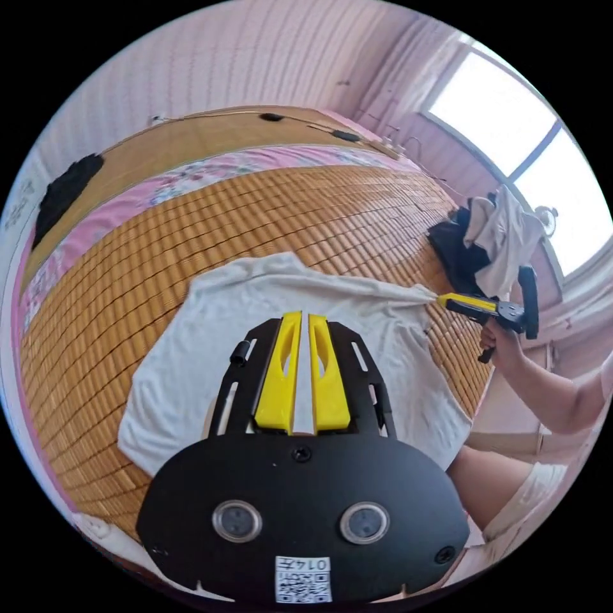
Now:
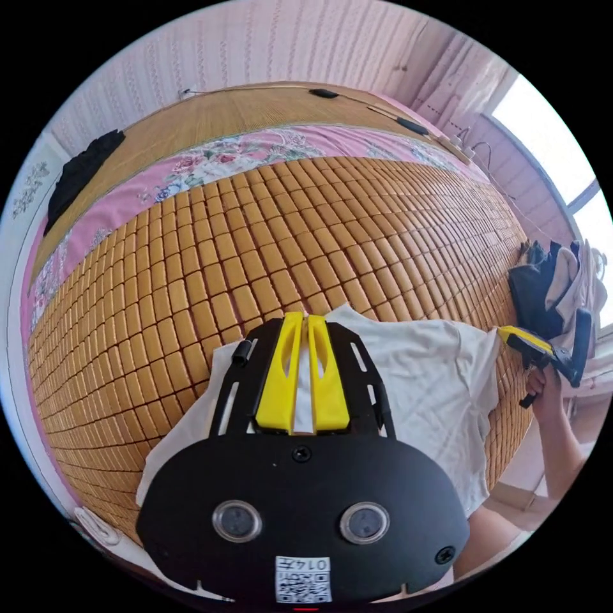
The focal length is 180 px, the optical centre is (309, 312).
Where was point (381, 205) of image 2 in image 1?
[304, 197]
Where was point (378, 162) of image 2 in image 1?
[306, 169]
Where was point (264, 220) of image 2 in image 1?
[224, 213]
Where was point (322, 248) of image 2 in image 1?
[262, 225]
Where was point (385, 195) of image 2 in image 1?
[309, 191]
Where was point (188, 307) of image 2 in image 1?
[176, 265]
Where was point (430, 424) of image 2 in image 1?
[361, 333]
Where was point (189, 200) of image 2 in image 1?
[173, 204]
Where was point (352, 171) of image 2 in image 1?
[284, 178]
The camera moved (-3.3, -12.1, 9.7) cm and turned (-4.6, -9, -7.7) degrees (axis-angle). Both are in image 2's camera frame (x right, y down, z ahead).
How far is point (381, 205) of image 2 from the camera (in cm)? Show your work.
In image 1: (304, 197)
Lens distortion: too large to triangulate
Estimated depth ≈ 24.8 cm
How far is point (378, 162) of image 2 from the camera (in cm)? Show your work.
In image 1: (306, 169)
Lens distortion: too large to triangulate
Estimated depth ≈ 28.6 cm
